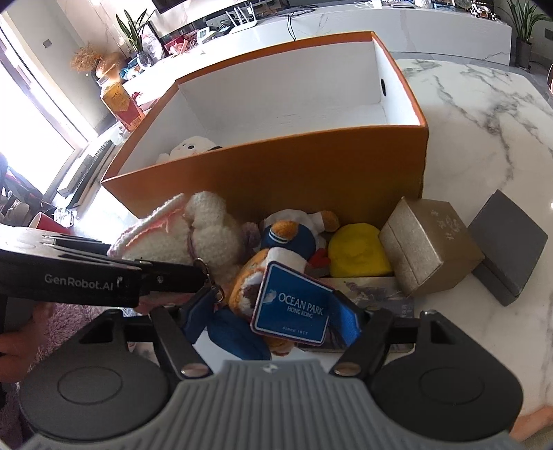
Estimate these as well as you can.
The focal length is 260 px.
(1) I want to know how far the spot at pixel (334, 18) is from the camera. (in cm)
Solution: 109.7 centimetres
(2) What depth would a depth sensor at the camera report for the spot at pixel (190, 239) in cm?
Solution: 17.4 centimetres
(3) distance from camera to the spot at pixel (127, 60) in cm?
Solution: 169.4 centimetres
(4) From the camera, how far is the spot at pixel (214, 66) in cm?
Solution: 30.3 centimetres
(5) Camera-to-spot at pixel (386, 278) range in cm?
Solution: 18.0 centimetres
